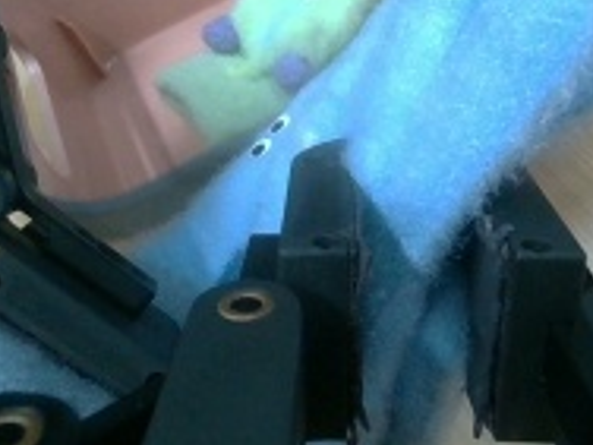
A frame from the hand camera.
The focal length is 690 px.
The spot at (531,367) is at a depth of 3.0 inches.
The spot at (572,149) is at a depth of 10.2 inches.
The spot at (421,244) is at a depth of 3.2 inches.
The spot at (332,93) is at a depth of 3.9 inches.
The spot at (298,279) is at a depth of 2.8 inches.
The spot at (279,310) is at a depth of 2.6 inches.
